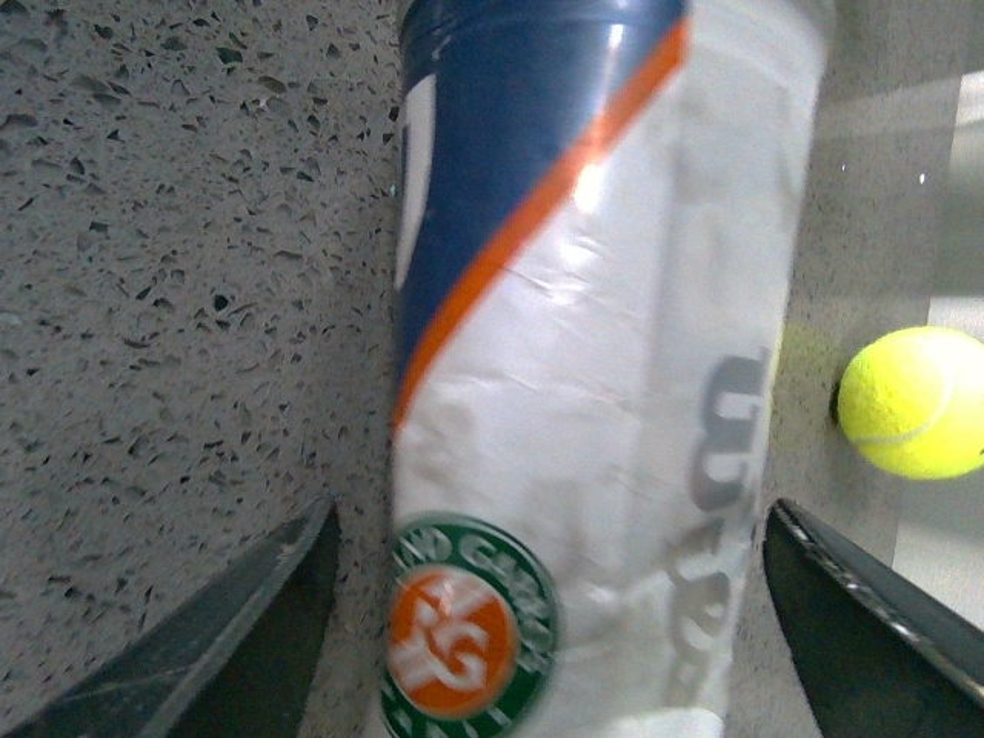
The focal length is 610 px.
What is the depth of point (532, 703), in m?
0.077
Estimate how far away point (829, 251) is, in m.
0.270
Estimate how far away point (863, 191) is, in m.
0.290
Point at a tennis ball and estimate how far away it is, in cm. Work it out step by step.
Pixel: (910, 398)
Edges: (910, 329), (910, 477)
Apparent size = 477 - 329 = 148 px
Actual size ≈ 6.5 cm
Depth = focal length × actual size / apparent size = 610 × 6.5 / 148 = 26.8 cm
